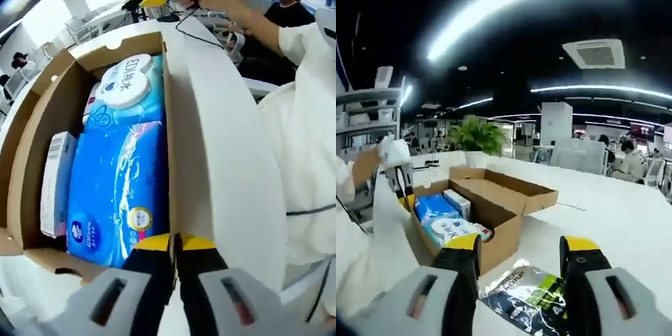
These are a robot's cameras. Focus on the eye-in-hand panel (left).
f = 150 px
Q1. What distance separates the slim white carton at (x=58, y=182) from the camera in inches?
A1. 4.7

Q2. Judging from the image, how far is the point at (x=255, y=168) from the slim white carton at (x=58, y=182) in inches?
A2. 8.8

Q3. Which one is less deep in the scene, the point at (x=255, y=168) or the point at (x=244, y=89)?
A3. point at (x=255, y=168)

